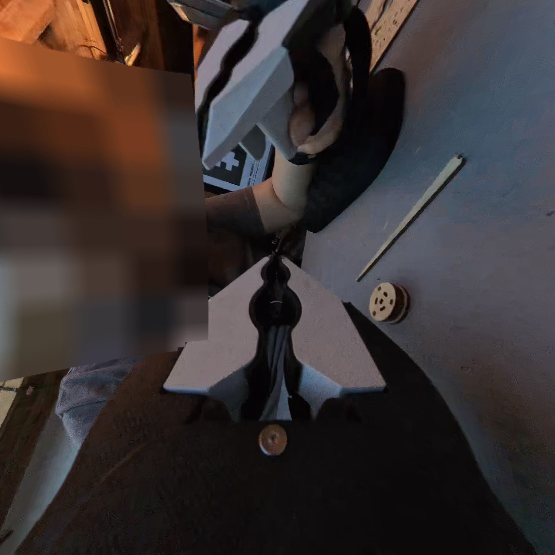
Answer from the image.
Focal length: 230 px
Of the spot at [252, 119] and the spot at [510, 12], the shallower in depth is the spot at [252, 119].
The camera is separated from the spot at [74, 437] by 11.7 inches.
By my estimate, the spot at [547, 499] is 2.9 inches from the camera.
The photo places the spot at [532, 182] at a depth of 3.9 inches.
A string stretched from the spot at [547, 499] to the spot at [532, 182] would measure 4.5 inches.
The spot at [58, 453] appears at a camera distance of 149.8 inches.
